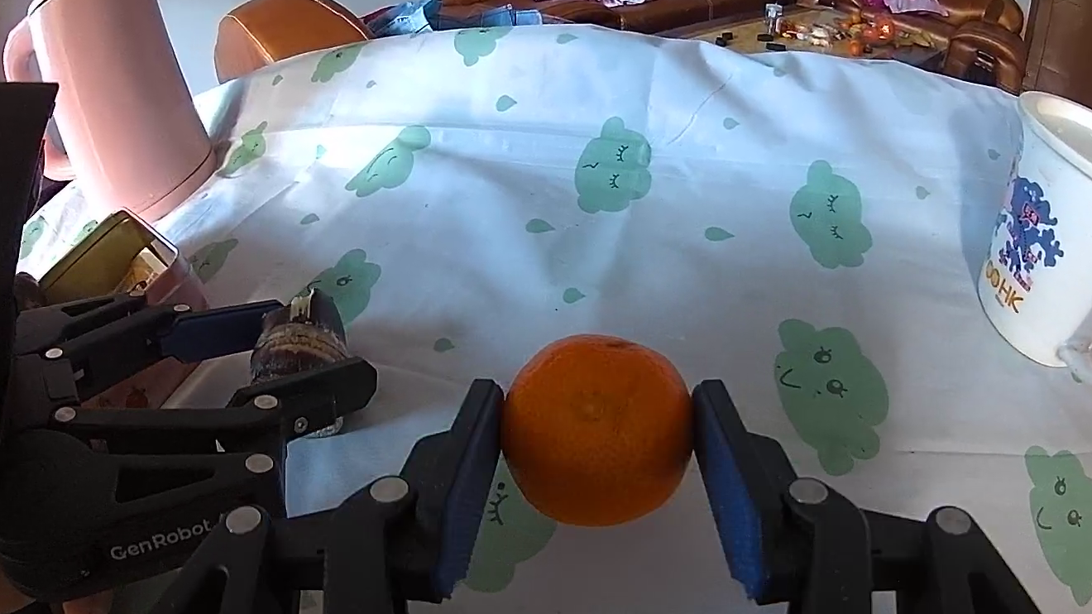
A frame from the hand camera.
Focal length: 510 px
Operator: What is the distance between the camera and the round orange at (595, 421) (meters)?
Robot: 0.101 m
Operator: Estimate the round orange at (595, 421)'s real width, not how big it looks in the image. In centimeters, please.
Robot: 4.2 cm
